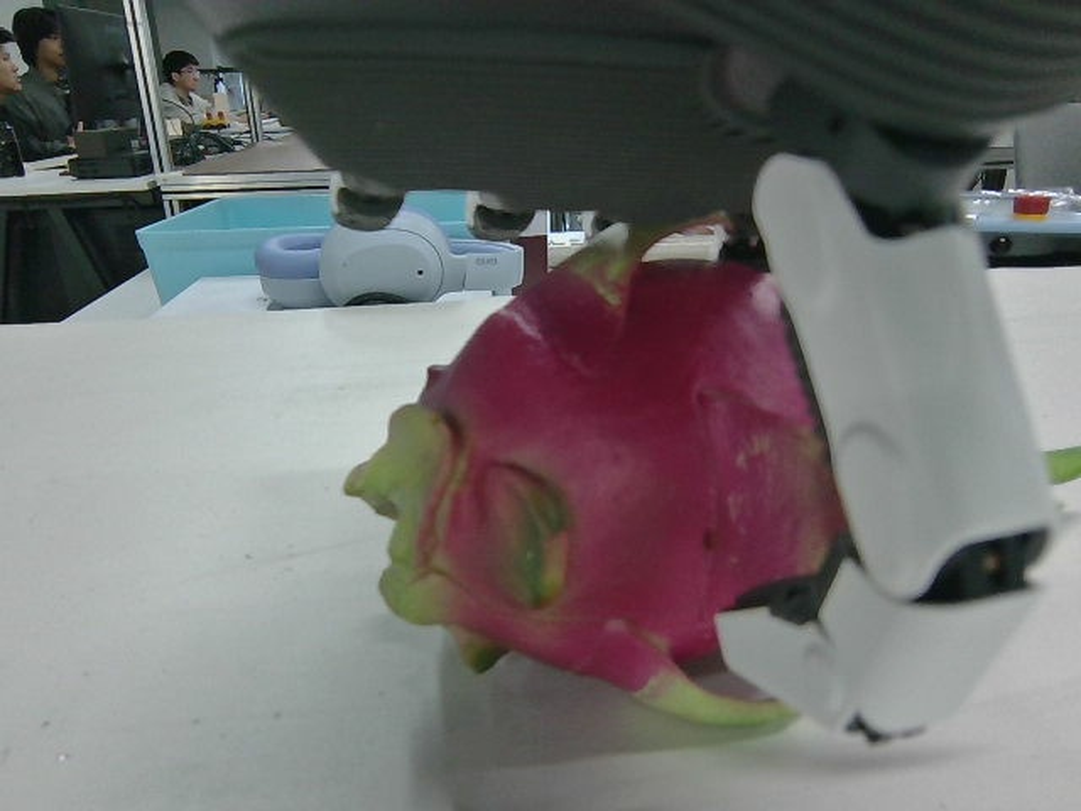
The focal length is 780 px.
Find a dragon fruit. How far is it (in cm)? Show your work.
Position in the image: (610, 468)
Edge pixels: (549, 662), (668, 262)
Apparent size = sqrt((668 - 549)^2 + (662 - 262)^2) = 417 px
Actual size ≈ 8.6 cm
Distance = focal length * actual size / apparent size = 780 * 8.6 / 417 = 16.1 cm
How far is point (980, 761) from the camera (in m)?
0.175
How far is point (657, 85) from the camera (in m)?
0.081
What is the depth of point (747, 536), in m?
0.150
